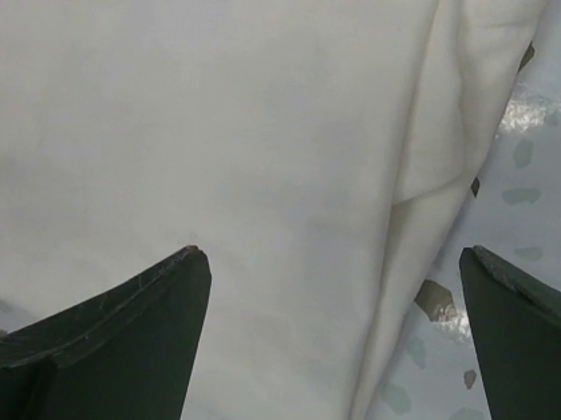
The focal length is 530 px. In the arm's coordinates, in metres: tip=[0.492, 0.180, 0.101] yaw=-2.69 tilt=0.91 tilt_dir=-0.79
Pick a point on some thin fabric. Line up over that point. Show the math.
Thin fabric: pixel (253, 63)
Where the gripper would land: (408, 232)
Error right in the picture ≈ -0.063 m
Error up in the picture ≈ 0.073 m
Picture right, in the arm's axes = (cos(yaw), sin(yaw)) = (cos(-2.69), sin(-2.69)) = (-0.900, -0.436)
Picture up, in the arm's axes = (-sin(yaw), cos(yaw)) = (0.436, -0.900)
Move = error right × picture right + error up × picture up = -0.063 × (-0.900, -0.436) + 0.073 × (0.436, -0.900) = (0.089, -0.038) m
New position = tip + move = (0.492, 0.180) + (0.089, -0.038) = (0.581, 0.142) m
Length of the move = √(0.089² + (-0.038)²) = 0.097 m
Lined up to begin with (within 0.02 m)? 0.097 ≥ 0.02, so no
